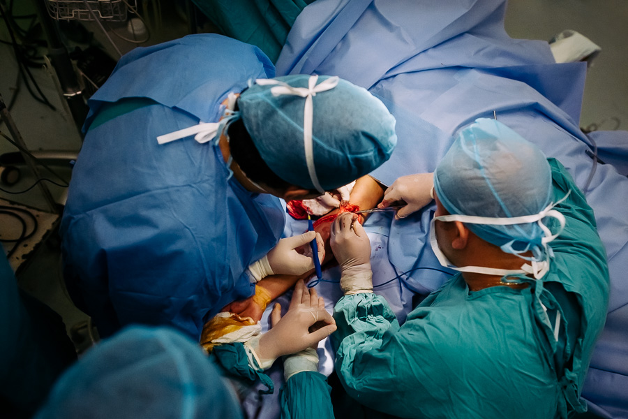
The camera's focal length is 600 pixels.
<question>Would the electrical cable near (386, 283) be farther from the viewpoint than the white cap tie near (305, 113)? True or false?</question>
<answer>true</answer>
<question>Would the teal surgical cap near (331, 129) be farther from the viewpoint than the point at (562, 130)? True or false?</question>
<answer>false</answer>
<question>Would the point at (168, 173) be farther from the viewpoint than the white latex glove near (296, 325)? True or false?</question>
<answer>false</answer>
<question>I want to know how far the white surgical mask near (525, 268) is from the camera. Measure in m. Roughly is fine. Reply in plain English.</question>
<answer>From the lens, the white surgical mask near (525, 268) is about 0.99 meters away.</answer>
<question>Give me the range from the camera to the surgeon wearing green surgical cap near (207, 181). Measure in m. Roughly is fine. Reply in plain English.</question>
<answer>The range from the camera to the surgeon wearing green surgical cap near (207, 181) is 1.00 meters.</answer>
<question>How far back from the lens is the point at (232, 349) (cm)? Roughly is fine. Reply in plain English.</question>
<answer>The distance from the camera to the point at (232, 349) is 110 centimeters.</answer>
